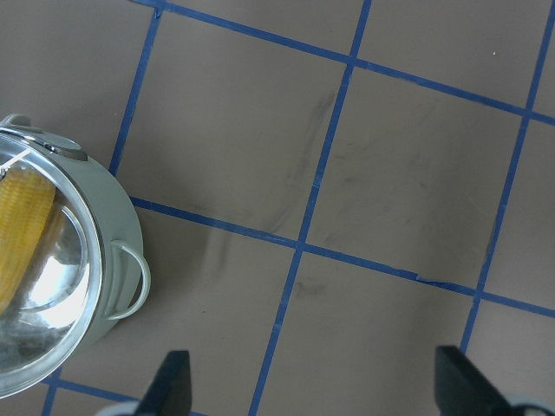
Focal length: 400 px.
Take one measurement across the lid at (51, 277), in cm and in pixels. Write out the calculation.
Real span ≈ 19.8 cm
Edge pixels: (51, 149), (51, 371)
Apparent span = 371 − 149 = 222 px
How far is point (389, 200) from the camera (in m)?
0.500
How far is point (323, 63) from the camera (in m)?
0.493
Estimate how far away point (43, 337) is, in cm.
38.7
